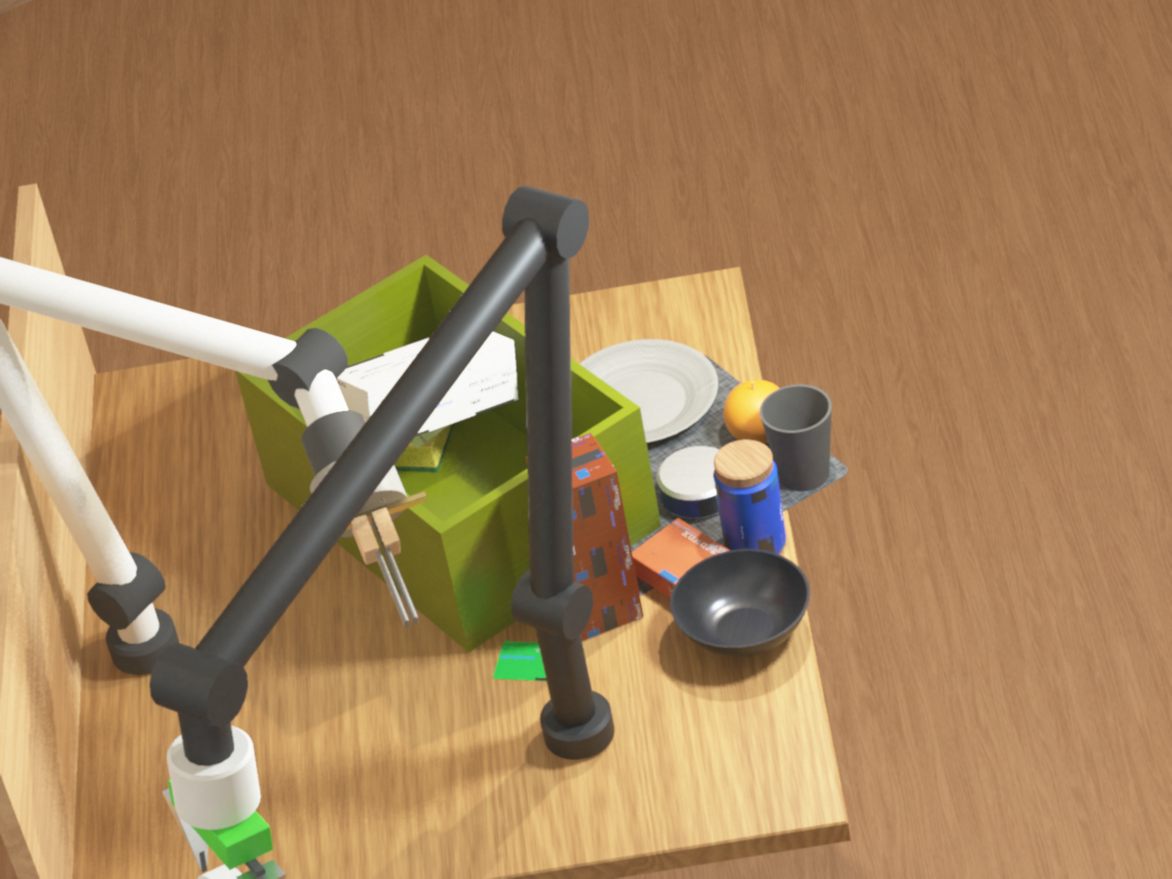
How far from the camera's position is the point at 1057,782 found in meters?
4.17

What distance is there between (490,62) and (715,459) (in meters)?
2.18

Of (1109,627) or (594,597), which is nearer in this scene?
(594,597)

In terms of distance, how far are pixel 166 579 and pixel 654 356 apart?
0.60 m

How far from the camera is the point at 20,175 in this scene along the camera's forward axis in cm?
548.1

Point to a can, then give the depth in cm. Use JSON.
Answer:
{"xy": [689, 482], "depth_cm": 357.7}

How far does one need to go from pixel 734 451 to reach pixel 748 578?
0.13 metres

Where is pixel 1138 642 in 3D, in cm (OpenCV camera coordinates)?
(71.3, 26.1, 433.3)

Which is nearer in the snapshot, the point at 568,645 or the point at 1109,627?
the point at 568,645

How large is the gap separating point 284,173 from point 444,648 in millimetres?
2021

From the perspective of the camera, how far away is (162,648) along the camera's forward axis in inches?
138.33

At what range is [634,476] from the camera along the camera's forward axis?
11.542 feet

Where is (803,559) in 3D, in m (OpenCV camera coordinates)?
(0.294, 0.162, 4.538)

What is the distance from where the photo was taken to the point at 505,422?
3745mm

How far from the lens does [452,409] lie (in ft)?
11.68

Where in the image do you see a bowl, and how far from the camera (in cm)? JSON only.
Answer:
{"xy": [740, 602], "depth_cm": 347.4}

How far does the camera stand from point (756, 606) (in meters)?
3.47

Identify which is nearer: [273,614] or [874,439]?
[273,614]

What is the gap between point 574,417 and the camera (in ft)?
11.78
